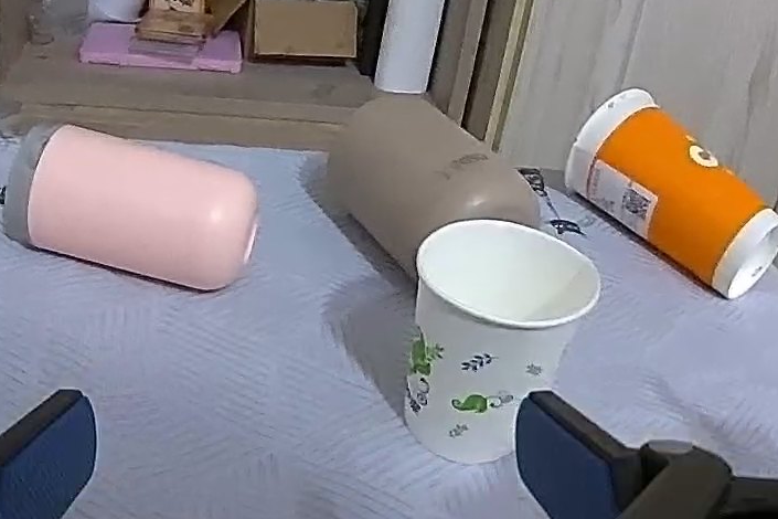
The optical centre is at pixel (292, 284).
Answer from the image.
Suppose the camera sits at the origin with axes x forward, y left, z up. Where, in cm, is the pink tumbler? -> (37.2, 9.7, 0.7)
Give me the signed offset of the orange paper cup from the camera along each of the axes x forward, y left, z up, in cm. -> (48.0, -21.2, 2.7)
